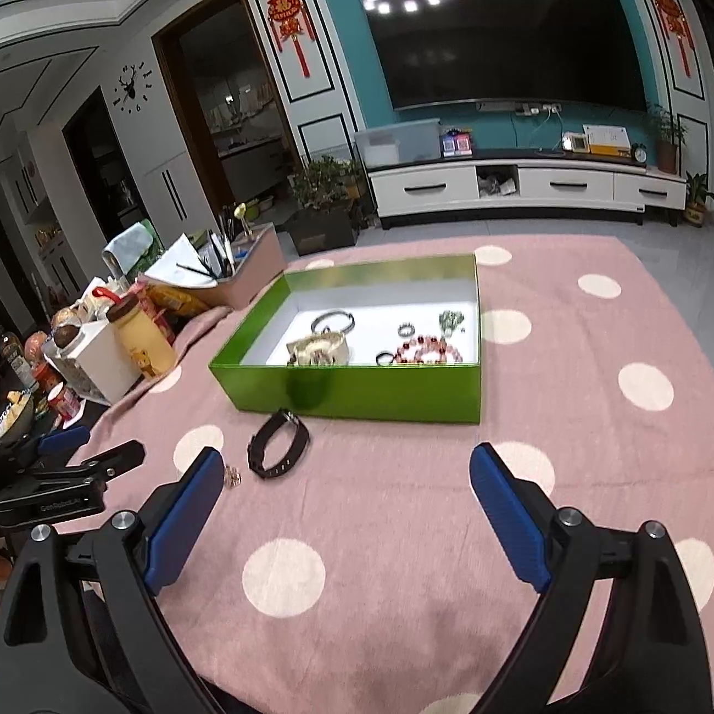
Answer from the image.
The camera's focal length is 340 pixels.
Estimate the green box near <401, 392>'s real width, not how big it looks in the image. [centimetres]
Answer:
29.7 centimetres
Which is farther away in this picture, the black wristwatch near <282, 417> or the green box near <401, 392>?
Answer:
The black wristwatch
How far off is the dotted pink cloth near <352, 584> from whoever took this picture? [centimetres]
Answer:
20.9 centimetres
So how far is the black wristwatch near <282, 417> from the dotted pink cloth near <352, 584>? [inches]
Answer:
7.2 inches
